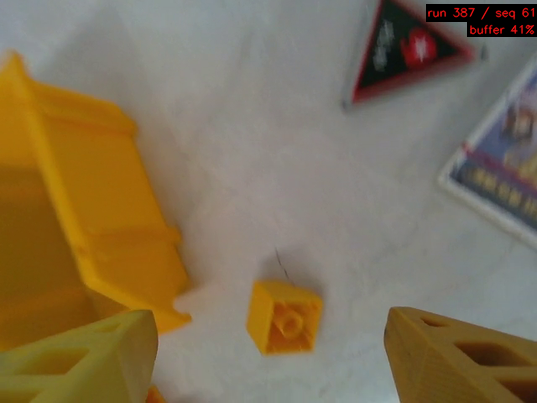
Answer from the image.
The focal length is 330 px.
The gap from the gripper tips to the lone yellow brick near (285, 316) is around 3.5 in.
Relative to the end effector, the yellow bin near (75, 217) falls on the left.
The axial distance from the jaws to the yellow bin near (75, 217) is 3.0 in.
